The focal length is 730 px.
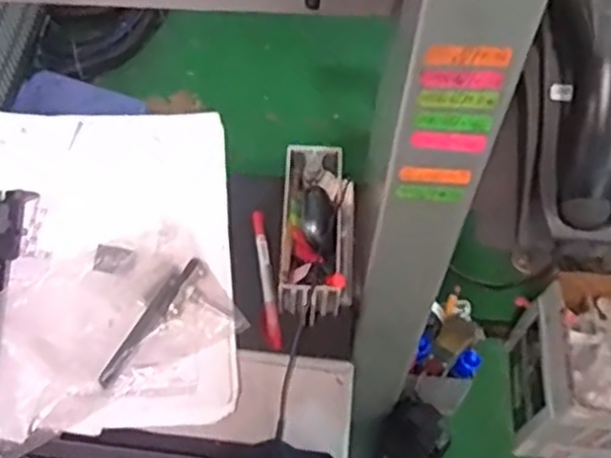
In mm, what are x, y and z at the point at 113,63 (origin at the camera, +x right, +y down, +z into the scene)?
(-605, -520, 2243)

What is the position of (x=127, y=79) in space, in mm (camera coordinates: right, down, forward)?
(-558, -470, 2247)

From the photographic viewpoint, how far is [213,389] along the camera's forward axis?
59.2 cm

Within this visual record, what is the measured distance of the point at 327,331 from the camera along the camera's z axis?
2.108ft

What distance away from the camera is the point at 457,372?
78.7 centimetres

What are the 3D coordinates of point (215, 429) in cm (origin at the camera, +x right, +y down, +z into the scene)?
(-7.2, 16.0, 57.8)

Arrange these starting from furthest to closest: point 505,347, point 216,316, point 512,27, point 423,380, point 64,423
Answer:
point 505,347, point 423,380, point 216,316, point 64,423, point 512,27

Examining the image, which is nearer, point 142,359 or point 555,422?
point 142,359

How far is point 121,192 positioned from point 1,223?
112 millimetres

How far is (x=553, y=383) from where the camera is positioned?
4.658 ft

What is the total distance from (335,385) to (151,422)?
15.3 centimetres

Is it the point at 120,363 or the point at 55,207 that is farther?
the point at 55,207

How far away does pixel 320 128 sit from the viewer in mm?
2353

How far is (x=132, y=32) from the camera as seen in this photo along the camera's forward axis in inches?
88.77

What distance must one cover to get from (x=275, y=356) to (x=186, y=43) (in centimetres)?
180.7

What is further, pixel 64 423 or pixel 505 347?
pixel 505 347

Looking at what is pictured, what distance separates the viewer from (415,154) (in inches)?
18.10

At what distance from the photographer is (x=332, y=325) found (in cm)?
64.3

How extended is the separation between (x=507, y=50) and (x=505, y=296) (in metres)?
1.460

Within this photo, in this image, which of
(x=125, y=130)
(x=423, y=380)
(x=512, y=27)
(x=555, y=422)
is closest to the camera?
(x=512, y=27)

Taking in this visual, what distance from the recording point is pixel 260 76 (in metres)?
2.317

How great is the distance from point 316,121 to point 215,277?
1.747 meters

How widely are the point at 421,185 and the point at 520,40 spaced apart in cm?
12.8
